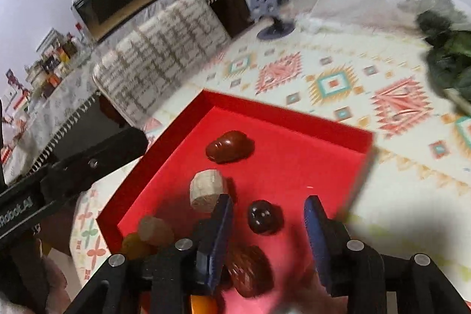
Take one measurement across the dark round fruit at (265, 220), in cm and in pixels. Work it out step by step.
Real size ≈ 2.7 cm
Edge pixels: (265, 200), (265, 234)
Apparent size = 234 - 200 = 34 px
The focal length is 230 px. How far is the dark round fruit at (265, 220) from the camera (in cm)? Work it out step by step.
Depth = focal length * real size / apparent size = 230 * 2.7 / 34 = 18.3 cm
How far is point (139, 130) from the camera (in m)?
0.119
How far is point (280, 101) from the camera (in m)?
0.292
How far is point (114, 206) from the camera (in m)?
0.239
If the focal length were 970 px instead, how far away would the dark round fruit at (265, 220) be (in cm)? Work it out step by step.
Depth = focal length * real size / apparent size = 970 * 2.7 / 34 = 77.0 cm
